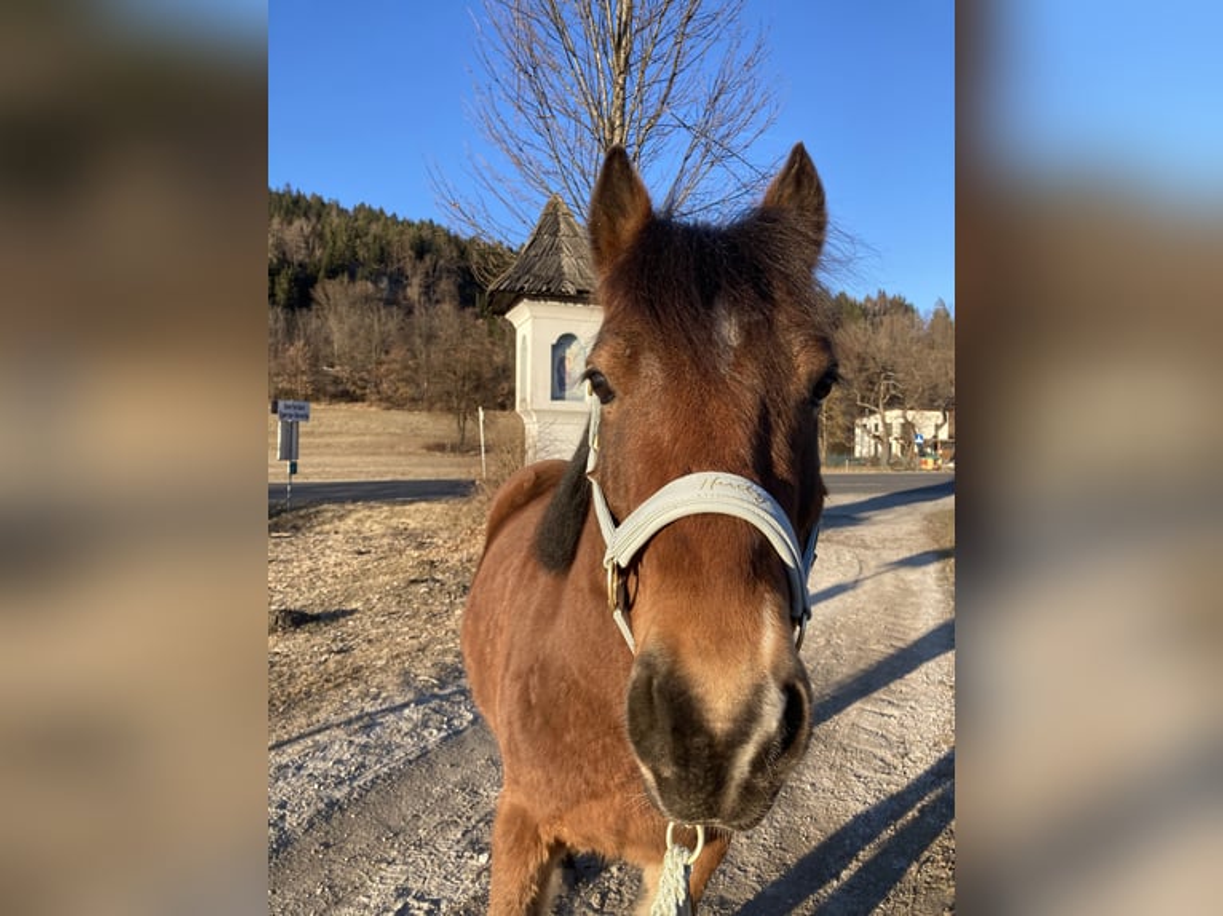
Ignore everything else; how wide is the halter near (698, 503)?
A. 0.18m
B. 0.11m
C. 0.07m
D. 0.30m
A

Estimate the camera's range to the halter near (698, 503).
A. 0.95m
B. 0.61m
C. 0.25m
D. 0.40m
B

